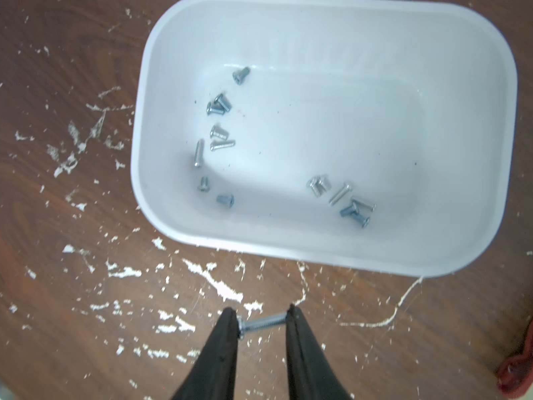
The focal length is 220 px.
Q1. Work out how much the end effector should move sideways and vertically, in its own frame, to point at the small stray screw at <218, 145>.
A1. 4.1 centimeters to the left, then 3.1 centimeters up

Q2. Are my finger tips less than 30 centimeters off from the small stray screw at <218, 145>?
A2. Yep

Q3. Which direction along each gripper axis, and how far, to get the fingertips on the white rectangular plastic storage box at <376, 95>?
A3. 10.4 centimeters to the right, then 7.2 centimeters up, then 15.8 centimeters forward

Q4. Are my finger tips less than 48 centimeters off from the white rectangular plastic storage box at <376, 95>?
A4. Yep

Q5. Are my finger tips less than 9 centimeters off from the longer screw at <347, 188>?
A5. Nope

